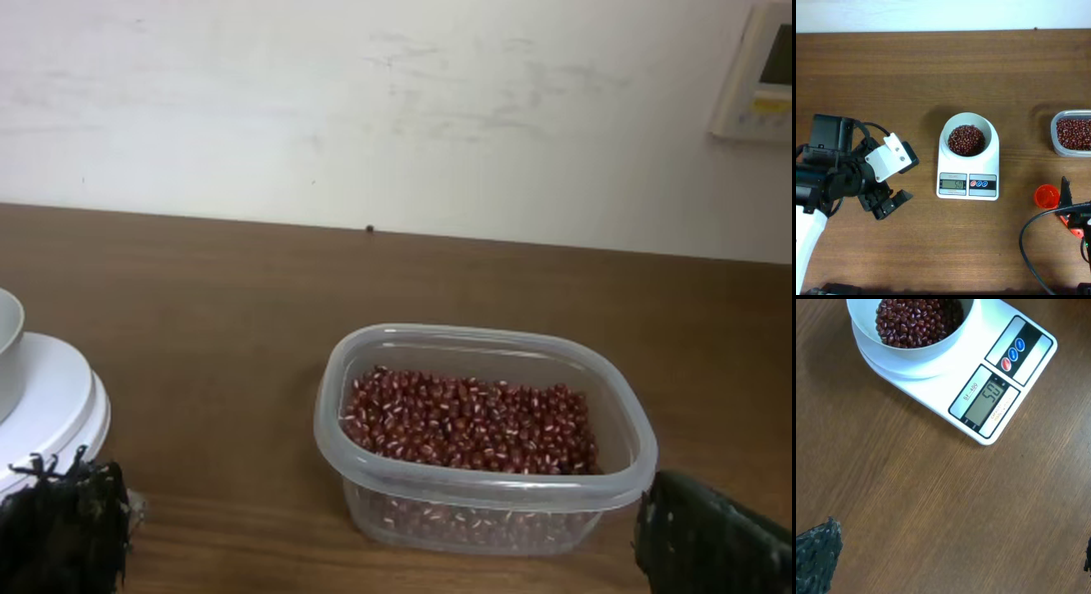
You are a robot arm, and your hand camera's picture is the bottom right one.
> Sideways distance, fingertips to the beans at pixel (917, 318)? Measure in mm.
left 52 millimeters
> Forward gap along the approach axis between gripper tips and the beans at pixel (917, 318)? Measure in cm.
around 23.6 centimeters
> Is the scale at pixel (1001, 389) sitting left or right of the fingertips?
right
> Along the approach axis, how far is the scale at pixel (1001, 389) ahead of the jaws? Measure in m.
around 0.226 meters
